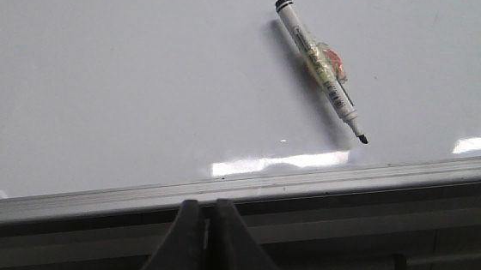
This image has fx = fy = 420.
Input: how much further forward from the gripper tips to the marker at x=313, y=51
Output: Along the tool axis, the marker at x=313, y=51 sits beyond the tool tip by 23.8 cm.
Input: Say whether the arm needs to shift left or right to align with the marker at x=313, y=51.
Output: Compared with the jaws, the marker at x=313, y=51 is off to the right.
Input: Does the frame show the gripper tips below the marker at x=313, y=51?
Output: Yes.
